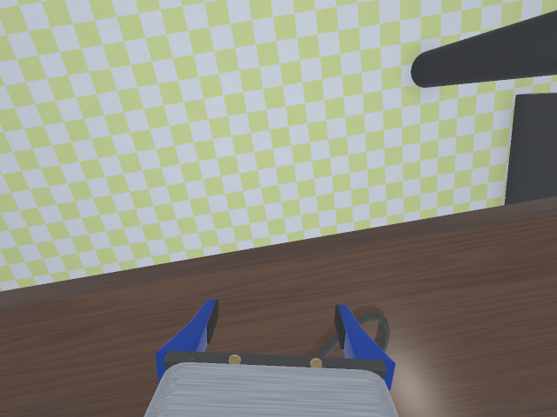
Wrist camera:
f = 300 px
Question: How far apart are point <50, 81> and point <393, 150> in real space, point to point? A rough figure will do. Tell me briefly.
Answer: About 92 cm apart.

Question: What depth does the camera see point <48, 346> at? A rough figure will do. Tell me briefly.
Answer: About 20 cm from the camera.

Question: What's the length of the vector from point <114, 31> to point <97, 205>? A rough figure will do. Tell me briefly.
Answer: Best guess: 46 cm.

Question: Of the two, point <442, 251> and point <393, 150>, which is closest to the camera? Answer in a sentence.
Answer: That's point <442, 251>.

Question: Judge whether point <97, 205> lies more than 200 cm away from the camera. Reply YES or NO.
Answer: NO

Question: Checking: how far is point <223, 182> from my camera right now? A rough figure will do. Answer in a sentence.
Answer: It's about 86 cm away.

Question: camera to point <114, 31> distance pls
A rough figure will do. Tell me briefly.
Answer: Somewhere near 72 cm.

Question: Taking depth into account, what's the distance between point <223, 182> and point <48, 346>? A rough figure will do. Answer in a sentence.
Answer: I'd say 68 cm.

